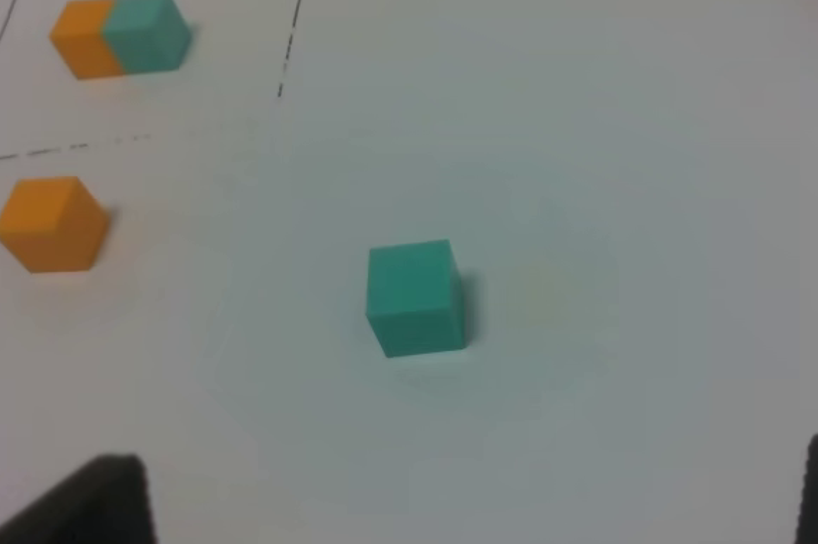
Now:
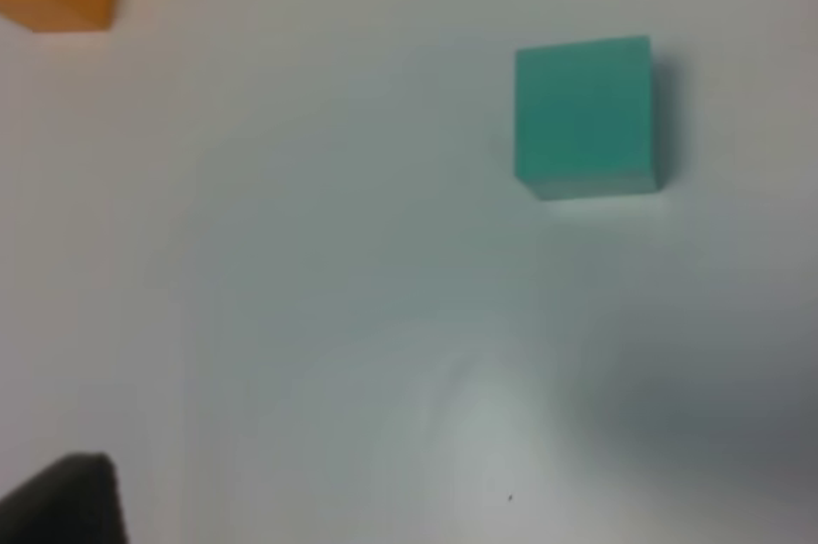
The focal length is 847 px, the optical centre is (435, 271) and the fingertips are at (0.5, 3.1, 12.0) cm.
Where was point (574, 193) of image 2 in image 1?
[408, 345]
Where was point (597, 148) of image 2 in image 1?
[418, 297]
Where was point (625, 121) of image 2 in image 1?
[435, 282]
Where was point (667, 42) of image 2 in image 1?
[468, 266]
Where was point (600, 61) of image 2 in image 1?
[420, 252]
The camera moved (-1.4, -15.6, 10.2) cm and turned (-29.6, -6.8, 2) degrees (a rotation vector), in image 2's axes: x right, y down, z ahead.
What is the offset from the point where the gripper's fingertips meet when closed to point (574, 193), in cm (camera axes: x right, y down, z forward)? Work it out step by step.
In image 1: (408, 345)
Lens distortion: small
With the camera's turn undone = (408, 345) rotated by (29.6, 6.8, -2) degrees = (508, -119)
Parallax in y = -119 − 193 = -312 px
Pixels from centre = -119 − 271 = -390 px
Depth = (focal length × move down − pixels from centre × move ahead) ÷ parallax = (847 × (-15.6) − (-390) × 10.2) ÷ (-312) = (-13213.2 − (-3978)) ÷ (-312) = -9235.2 ÷ (-312) = 29.6 cm
Right of the camera = (x − centre x) × depth ÷ focal length = (574 − 435) × 29.6 ÷ 847 = 4.9 cm
Down from the camera = (y − centre y) × depth ÷ focal length = (193 − 271) × 29.6 ÷ 847 = -2.7 cm
From the fingertips = (right, down, depth) − fingertips = (4.9, -2.7, 29.6) − (0.5, 3.1, 12.0) = (4.4, -5.8, 17.6) cm
Between the fingers? no
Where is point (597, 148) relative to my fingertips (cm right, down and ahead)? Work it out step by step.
In image 1: (418, 297)
Lens distortion: small
With the camera's turn undone = (418, 297) rotated by (29.6, 6.8, -2) degrees = (518, -179)
Parallax in y = -179 − 148 = -327 px
Pixels from centre = -179 − 271 = -450 px
Depth = (focal length × move down − pixels from centre × move ahead) ÷ parallax = (847 × (-15.6) − (-450) × 10.2) ÷ (-327) = (-13213.2 − (-4590)) ÷ (-327) = -8623.2 ÷ (-327) = 26.4 cm
Right of the camera = (x − centre x) × depth ÷ focal length = (597 − 435) × 26.4 ÷ 847 = 5.0 cm
Down from the camera = (y − centre y) × depth ÷ focal length = (148 − 271) × 26.4 ÷ 847 = -3.8 cm
From the fingertips = (right, down, depth) − fingertips = (5.0, -3.8, 26.4) − (0.5, 3.1, 12.0) = (4.5, -6.9, 14.4) cm
Between the fingers? no
